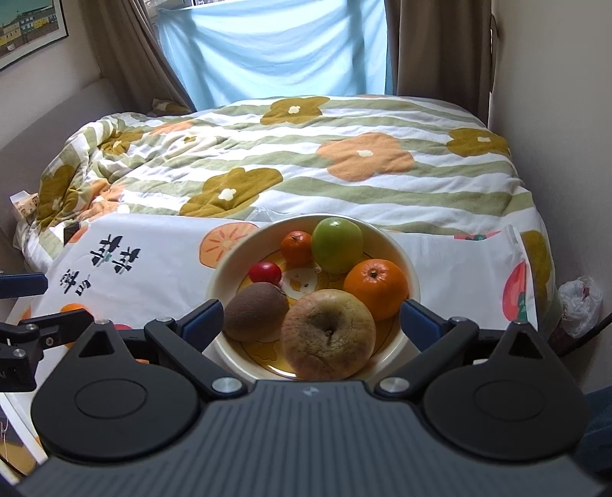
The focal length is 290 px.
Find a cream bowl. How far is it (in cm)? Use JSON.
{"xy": [398, 249], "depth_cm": 27.4}
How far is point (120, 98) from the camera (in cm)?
138.9
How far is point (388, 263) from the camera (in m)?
0.245
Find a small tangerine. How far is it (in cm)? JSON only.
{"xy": [297, 247], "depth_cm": 29.8}
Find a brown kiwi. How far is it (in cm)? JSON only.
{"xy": [254, 315], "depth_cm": 23.9}
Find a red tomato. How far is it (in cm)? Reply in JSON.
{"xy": [265, 272], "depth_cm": 28.0}
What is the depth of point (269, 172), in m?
0.792
